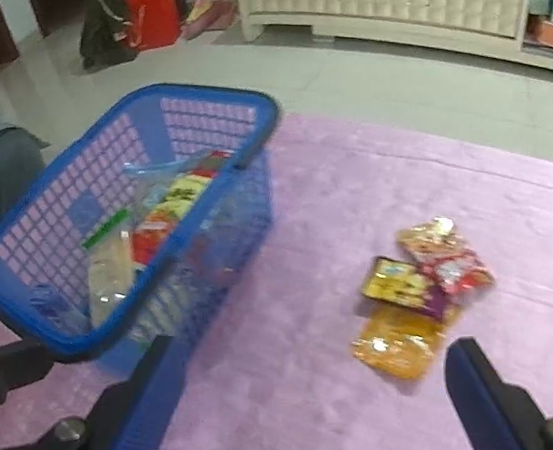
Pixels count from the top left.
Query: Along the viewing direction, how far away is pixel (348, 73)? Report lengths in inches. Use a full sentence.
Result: The estimated depth of pixel (348, 73) from the camera is 55.0 inches.
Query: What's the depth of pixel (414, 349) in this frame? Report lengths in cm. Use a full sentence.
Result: Pixel (414, 349) is at a depth of 30.1 centimetres.
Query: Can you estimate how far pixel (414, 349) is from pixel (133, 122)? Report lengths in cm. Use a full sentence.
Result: The vector from pixel (133, 122) to pixel (414, 349) has a length of 32.8 centimetres.
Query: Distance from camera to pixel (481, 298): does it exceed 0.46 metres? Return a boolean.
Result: false
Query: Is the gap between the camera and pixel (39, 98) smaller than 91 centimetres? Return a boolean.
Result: false
